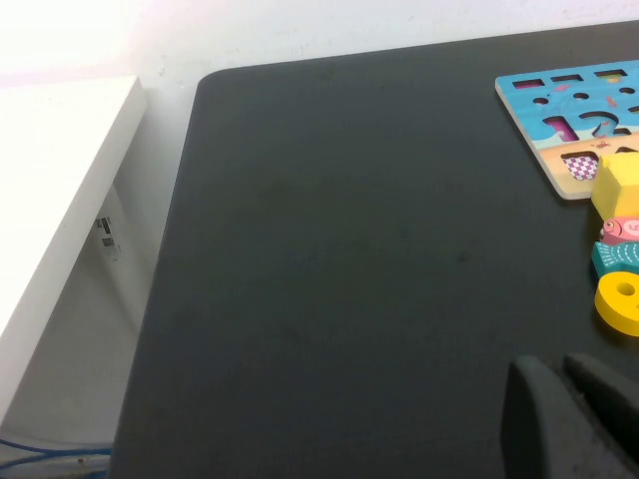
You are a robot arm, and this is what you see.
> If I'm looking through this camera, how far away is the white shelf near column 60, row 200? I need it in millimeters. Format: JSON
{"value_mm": 429}
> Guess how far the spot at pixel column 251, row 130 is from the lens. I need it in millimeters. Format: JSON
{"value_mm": 515}
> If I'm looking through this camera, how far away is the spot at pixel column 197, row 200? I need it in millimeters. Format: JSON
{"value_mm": 438}
